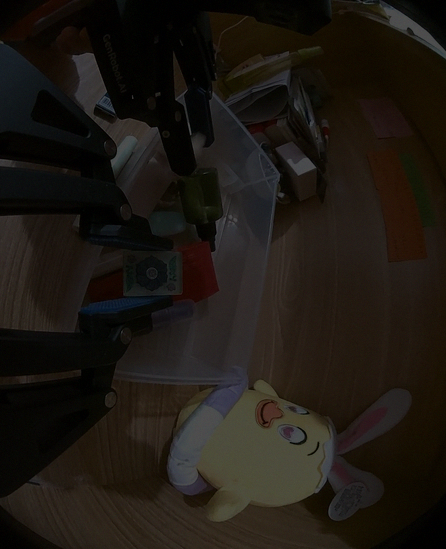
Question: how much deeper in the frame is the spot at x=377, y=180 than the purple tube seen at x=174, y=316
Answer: 72 millimeters

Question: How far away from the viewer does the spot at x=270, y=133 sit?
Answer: 289 millimeters

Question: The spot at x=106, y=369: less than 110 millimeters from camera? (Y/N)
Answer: Y

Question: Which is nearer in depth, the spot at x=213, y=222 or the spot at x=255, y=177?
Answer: the spot at x=213, y=222

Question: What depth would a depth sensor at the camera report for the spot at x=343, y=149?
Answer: 296 millimeters

